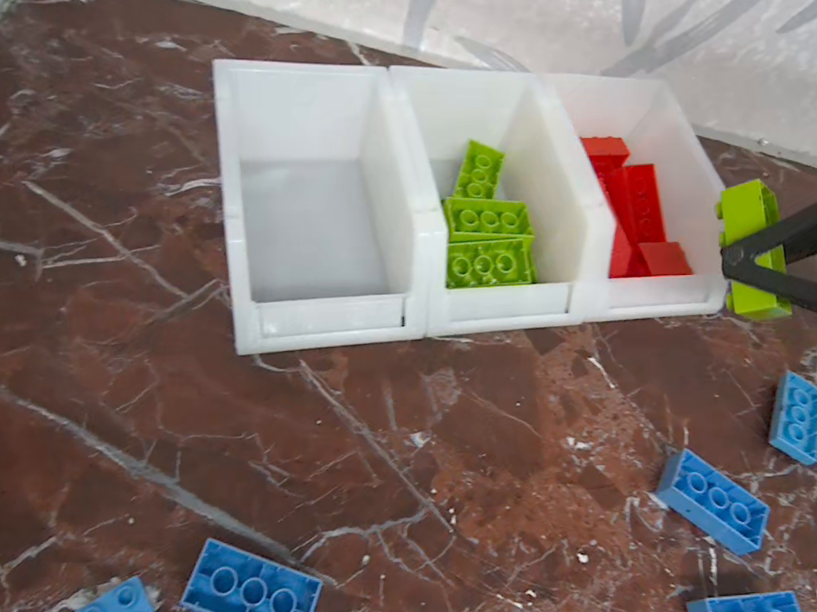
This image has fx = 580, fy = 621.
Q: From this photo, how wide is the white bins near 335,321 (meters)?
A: 0.188m
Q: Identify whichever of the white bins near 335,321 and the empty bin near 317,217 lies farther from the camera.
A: the empty bin
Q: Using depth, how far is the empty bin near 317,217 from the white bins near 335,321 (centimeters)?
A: 11.2cm
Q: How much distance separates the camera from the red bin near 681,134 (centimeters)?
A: 46.3cm
